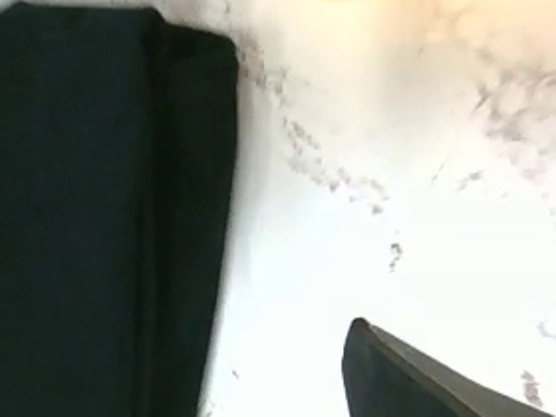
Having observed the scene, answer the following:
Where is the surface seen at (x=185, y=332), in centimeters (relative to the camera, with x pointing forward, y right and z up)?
(24.8, -3.0, -4.0)

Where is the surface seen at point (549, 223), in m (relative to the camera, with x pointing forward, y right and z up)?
(0.239, 0.076, -0.005)

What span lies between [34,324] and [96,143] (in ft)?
0.213

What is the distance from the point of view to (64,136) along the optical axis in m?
0.247

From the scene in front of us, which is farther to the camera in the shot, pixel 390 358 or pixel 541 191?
pixel 541 191

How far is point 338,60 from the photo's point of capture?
0.241 metres

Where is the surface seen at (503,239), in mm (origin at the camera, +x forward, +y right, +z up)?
(240, 64, -9)

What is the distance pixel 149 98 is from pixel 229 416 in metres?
0.106

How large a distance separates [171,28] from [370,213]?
82mm

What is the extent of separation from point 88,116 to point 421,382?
0.161m

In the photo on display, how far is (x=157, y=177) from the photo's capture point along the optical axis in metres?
0.244

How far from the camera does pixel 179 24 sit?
24.4 cm

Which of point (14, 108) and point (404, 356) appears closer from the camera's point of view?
point (404, 356)

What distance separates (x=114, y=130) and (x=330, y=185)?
0.229 feet

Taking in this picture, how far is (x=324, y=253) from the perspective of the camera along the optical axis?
0.246 m

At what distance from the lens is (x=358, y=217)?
244 mm

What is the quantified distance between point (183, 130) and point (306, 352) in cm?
8.0

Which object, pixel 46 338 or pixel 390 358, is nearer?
pixel 390 358

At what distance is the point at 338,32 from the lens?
0.789 feet

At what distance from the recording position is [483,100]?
0.238 meters

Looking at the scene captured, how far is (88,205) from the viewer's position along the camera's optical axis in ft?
0.814
